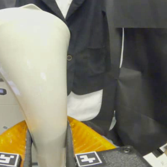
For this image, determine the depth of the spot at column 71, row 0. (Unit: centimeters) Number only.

49.2

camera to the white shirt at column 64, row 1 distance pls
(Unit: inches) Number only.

19.2

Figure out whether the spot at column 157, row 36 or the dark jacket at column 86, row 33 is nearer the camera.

dark jacket at column 86, row 33

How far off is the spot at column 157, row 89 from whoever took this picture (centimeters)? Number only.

95.8

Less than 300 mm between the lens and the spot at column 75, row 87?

No

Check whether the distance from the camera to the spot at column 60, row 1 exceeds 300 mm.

Yes

